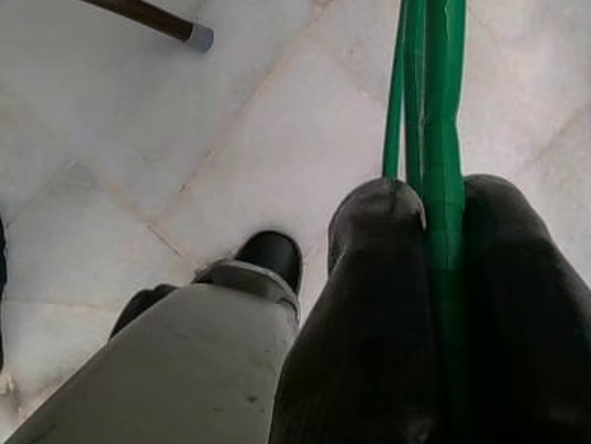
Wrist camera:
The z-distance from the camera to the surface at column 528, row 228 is 7 cm.
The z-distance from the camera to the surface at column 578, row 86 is 63 cm.
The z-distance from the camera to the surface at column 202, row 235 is 65 cm.
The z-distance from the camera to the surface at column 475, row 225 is 8 cm.
